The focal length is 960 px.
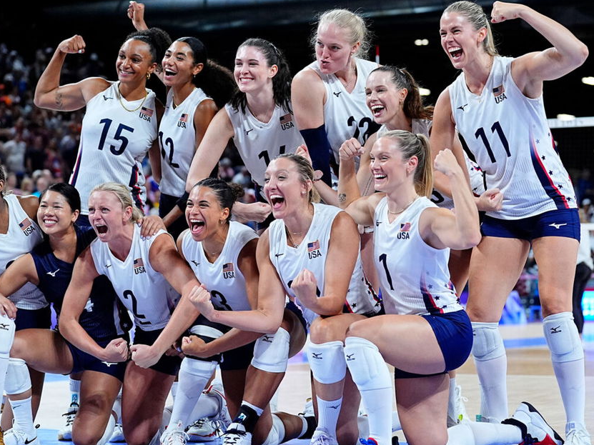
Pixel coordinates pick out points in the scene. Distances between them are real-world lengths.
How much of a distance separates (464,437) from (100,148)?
9.90ft

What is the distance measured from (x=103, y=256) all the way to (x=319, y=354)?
1.57 metres

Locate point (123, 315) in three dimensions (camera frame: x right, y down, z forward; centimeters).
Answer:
(-107, 57, 589)

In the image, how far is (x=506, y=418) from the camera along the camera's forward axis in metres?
5.10

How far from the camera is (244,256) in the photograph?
5.28 meters

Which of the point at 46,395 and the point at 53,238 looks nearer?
the point at 53,238

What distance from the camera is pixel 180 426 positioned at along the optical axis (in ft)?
17.1

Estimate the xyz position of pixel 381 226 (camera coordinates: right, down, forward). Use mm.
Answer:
(419, 18, 4775)

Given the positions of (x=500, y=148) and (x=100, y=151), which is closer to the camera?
(x=500, y=148)

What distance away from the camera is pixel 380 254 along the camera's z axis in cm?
474

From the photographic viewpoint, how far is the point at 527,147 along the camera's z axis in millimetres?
5004

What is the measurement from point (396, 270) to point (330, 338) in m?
0.46

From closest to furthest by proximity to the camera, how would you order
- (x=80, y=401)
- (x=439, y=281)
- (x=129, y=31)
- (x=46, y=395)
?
(x=439, y=281), (x=80, y=401), (x=46, y=395), (x=129, y=31)

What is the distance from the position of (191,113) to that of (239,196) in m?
0.81

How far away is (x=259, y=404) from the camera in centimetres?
513

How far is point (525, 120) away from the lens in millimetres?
4981

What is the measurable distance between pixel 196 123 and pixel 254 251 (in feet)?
3.86

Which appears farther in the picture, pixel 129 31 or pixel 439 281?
pixel 129 31

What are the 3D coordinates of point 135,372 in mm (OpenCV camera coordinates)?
(-936, 870, 5558)

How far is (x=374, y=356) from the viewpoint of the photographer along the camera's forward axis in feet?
14.5

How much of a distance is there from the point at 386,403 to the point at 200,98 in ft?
8.43

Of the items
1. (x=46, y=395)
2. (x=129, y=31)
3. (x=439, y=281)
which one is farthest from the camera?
(x=129, y=31)

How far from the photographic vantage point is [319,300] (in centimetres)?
461
